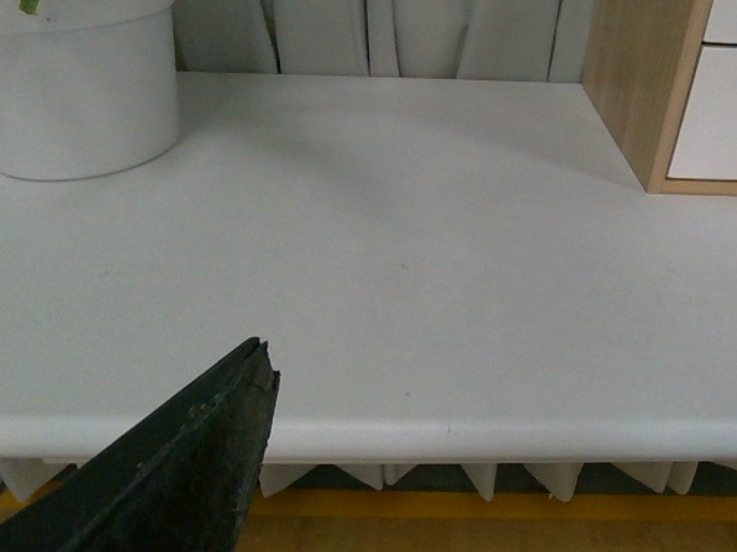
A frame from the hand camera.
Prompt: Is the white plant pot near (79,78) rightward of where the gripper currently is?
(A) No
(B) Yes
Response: (A) No

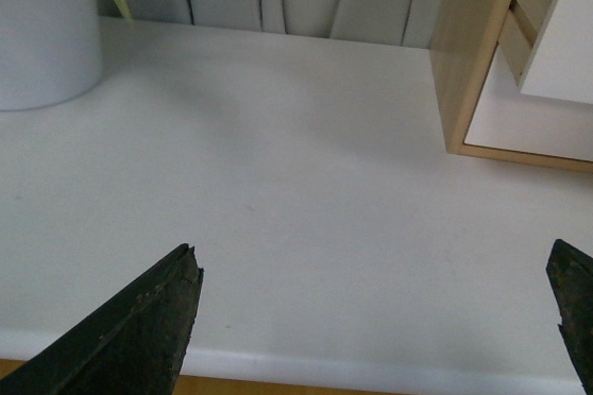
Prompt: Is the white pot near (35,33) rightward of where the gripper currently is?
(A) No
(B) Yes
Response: (A) No

